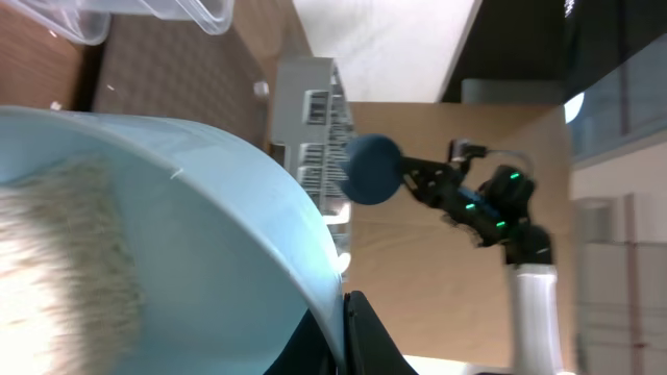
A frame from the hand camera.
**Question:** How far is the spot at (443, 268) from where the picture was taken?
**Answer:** The spot at (443, 268) has a depth from the camera of 106.0 centimeters.

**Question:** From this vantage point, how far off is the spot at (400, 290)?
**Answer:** The spot at (400, 290) appears at a camera distance of 106.8 centimeters.

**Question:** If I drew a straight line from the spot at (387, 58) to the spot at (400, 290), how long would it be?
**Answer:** distance from the spot at (387, 58) to the spot at (400, 290) is roughly 69.0 centimeters

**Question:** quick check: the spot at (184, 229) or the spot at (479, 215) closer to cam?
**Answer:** Checking the spot at (184, 229) against the spot at (479, 215), the one with less depth is the spot at (184, 229).

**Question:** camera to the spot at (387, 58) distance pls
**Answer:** Along the camera's viewing axis, the spot at (387, 58) is 88.9 centimeters out.

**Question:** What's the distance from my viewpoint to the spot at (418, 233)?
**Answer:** The spot at (418, 233) appears at a camera distance of 108.5 centimeters.

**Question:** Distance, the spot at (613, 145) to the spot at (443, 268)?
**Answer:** A string stretched from the spot at (613, 145) to the spot at (443, 268) would measure 174.8 centimeters.

